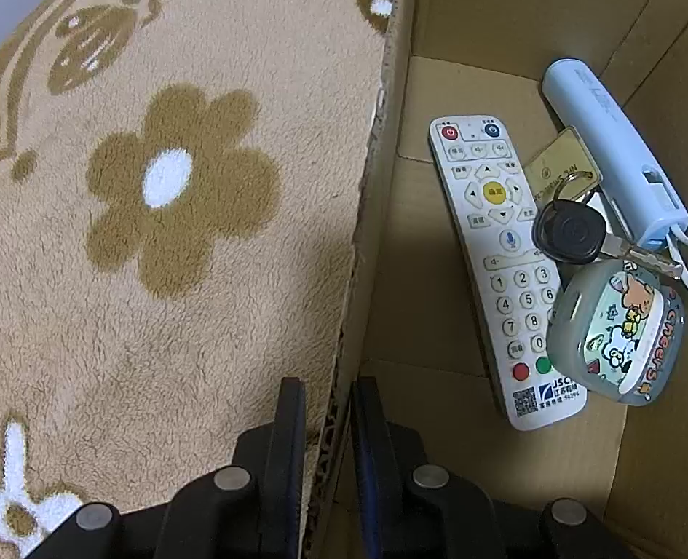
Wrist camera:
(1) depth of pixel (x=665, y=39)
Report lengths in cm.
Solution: 15 cm
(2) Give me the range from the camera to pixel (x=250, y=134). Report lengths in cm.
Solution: 22 cm
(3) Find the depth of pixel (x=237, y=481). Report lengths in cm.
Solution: 8 cm
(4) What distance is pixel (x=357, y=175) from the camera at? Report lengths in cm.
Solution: 21 cm
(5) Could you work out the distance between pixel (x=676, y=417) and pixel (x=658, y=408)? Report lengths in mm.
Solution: 14 mm
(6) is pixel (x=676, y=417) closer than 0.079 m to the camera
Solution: no
